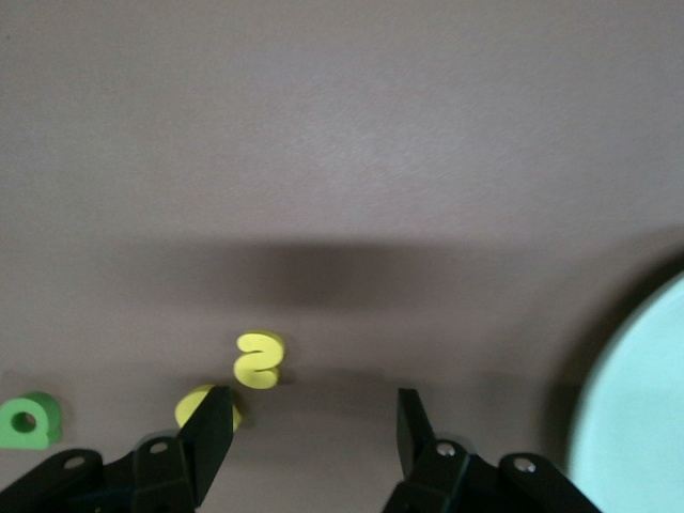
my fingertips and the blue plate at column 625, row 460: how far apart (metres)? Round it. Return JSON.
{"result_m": 0.14}
